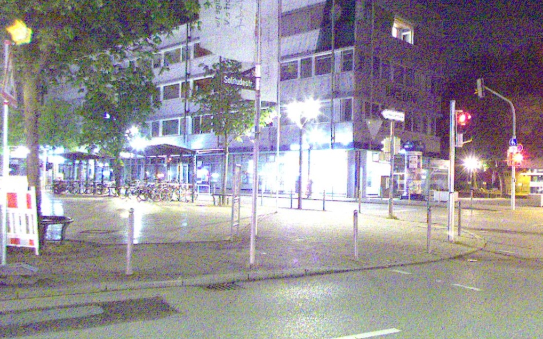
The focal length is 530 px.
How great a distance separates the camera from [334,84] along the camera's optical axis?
39.0 meters

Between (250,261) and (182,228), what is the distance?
191 inches

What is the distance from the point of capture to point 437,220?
18.1 m

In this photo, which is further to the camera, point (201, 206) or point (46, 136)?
point (46, 136)

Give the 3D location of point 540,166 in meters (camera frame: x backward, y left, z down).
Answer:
(-53.30, -28.05, -0.31)

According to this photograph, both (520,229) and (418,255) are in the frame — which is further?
(520,229)

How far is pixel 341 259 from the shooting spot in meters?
9.24

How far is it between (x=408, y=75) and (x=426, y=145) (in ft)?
20.3

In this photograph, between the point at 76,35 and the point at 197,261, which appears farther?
the point at 76,35

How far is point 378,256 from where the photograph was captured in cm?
960

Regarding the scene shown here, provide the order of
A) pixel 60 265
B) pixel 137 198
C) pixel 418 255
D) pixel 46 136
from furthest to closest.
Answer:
1. pixel 46 136
2. pixel 137 198
3. pixel 418 255
4. pixel 60 265

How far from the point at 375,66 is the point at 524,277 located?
36055 millimetres

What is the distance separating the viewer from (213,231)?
12.2 metres

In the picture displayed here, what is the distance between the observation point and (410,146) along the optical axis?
122ft

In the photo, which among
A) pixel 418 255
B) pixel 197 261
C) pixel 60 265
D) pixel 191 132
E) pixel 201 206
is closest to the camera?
pixel 60 265

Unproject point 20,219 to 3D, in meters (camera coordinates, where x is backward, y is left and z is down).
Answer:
(-8.93, 4.14, 0.81)

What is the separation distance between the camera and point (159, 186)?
81.8ft

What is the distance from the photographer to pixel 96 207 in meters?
18.9

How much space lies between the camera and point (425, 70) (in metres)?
46.2

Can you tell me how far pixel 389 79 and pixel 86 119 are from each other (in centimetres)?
2308

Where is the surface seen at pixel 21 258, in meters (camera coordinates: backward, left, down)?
(-8.29, 3.83, 1.32)

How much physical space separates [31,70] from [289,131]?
32930 mm

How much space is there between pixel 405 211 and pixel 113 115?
686 inches
